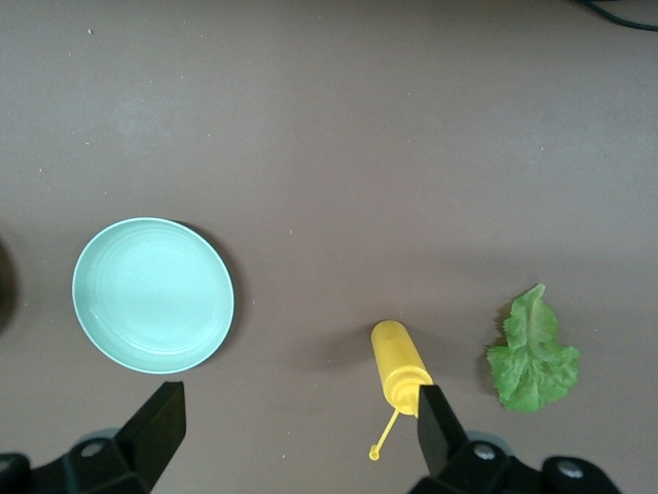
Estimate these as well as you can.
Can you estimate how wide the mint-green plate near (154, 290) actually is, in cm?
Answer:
20
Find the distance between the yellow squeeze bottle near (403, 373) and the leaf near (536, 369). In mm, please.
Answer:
239
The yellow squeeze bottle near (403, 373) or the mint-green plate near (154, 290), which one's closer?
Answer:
yellow squeeze bottle
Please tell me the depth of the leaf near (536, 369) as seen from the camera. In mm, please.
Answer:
510
